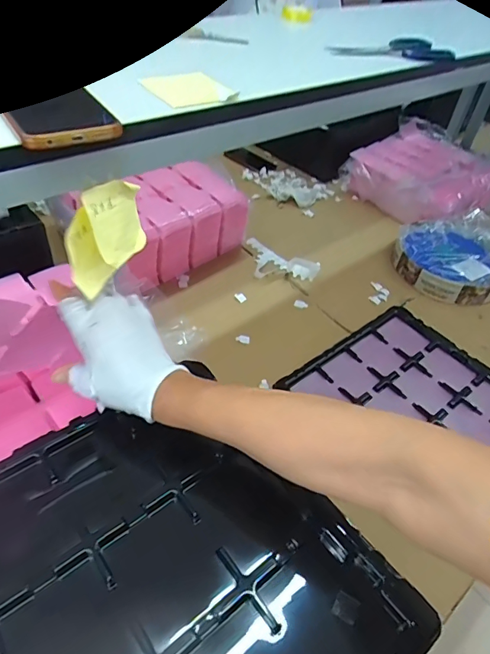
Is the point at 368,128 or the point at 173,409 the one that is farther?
the point at 368,128

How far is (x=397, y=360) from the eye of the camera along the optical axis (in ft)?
2.758

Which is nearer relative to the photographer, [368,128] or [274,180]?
[368,128]

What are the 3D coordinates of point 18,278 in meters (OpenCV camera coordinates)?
(-0.351, -0.076, 0.693)

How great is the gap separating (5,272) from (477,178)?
90.3 cm

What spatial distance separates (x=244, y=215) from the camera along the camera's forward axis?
927 millimetres

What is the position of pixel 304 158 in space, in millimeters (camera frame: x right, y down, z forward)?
(154, -435, 1156)

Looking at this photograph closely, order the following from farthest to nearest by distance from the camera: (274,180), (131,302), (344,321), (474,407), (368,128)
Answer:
(274,180), (368,128), (344,321), (474,407), (131,302)

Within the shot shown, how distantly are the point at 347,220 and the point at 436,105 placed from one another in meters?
0.317

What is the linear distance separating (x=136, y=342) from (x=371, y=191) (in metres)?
0.831

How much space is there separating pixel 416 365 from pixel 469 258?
281mm

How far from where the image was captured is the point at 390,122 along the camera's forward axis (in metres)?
1.040

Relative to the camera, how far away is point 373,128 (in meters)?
1.027

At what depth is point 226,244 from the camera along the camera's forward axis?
3.171ft

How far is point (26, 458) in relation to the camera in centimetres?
40.4

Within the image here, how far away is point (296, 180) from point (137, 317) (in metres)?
0.815

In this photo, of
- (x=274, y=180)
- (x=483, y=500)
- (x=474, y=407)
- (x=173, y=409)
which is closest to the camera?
(x=483, y=500)

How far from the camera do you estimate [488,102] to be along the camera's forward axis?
39.52 inches

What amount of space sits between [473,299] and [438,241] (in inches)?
5.83

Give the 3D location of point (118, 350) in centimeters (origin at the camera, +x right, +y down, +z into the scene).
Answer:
(-11.1, 2.1, 39.5)

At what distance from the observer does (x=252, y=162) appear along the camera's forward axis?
3.873 ft

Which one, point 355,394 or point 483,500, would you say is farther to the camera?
point 355,394

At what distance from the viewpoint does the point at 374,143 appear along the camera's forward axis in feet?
3.481
